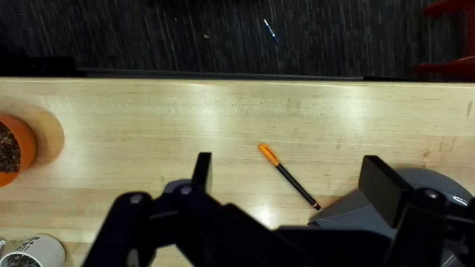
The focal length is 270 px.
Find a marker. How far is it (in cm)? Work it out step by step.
Pixel: (290, 178)
Endpoints: (260, 143), (318, 210)
Apparent size = sqrt((318 - 260)**2 + (210 - 143)**2) = 89 px
Physical size ~ 14.7 cm
Depth = focal length * physical size / apparent size = 270 * 14.7 / 89 = 44.6 cm
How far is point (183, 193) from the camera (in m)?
0.110
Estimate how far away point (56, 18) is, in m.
1.226
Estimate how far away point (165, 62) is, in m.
1.249
